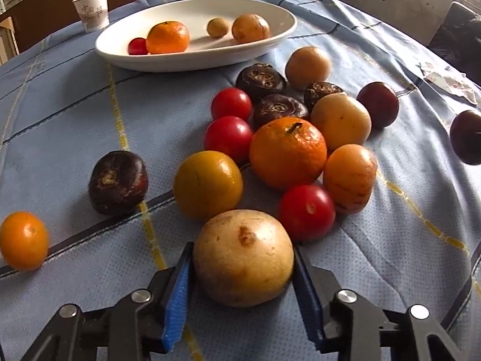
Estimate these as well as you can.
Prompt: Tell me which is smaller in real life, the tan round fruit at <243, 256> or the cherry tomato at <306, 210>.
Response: the cherry tomato

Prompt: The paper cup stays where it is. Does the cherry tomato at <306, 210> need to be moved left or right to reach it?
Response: left

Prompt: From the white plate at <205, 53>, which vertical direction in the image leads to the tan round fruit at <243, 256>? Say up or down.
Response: down

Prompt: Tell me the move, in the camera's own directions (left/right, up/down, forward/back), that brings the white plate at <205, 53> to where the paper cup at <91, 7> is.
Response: 10.2 inches left, 9.2 inches up, 5.2 inches forward

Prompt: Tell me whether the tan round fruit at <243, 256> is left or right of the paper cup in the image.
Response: right

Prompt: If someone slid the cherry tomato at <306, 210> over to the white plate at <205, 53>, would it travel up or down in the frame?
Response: up

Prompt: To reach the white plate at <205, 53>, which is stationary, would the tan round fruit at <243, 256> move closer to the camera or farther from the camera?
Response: farther

